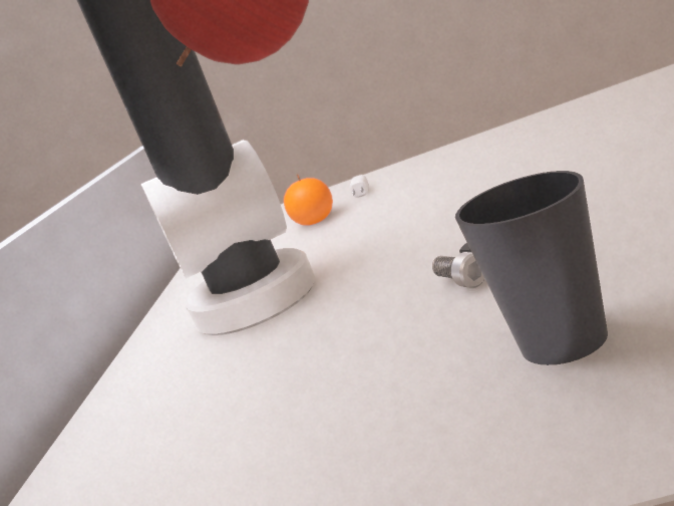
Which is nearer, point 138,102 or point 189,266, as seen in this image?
point 138,102

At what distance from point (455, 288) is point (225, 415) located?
232mm

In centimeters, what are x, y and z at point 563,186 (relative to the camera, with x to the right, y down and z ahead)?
(15.4, -4.5, 54.0)

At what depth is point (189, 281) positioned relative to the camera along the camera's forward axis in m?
1.072

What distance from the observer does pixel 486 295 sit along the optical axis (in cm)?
67.3

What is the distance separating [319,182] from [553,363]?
1.992ft

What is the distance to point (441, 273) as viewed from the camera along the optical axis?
0.720m

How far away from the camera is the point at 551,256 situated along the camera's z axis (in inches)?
19.46

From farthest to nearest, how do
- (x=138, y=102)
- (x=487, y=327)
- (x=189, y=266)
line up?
(x=189, y=266), (x=138, y=102), (x=487, y=327)

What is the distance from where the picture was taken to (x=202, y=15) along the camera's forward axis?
0.317 meters

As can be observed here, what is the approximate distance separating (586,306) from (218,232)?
1.331ft

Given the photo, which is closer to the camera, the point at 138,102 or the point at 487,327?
the point at 487,327

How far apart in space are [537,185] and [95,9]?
428 millimetres

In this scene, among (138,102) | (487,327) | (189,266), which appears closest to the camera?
(487,327)

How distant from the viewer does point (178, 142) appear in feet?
2.518

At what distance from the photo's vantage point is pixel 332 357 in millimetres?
673

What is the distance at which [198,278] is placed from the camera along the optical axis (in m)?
1.069

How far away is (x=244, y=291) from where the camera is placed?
81.7cm

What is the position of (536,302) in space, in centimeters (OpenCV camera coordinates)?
(12.8, 3.2, 51.0)

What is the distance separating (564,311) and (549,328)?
16 mm

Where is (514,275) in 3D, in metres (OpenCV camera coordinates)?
(0.113, 0.014, 0.506)

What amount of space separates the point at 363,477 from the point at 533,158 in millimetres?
621
